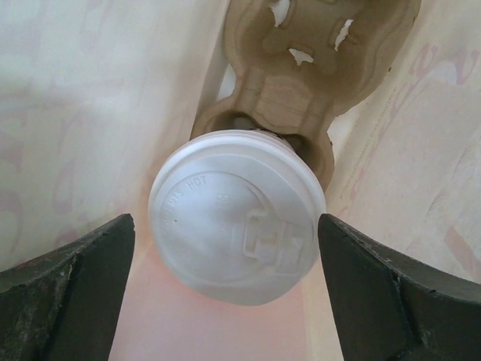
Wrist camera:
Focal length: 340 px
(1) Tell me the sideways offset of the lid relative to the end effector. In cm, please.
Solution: 0.4 cm right to line up with the lid.
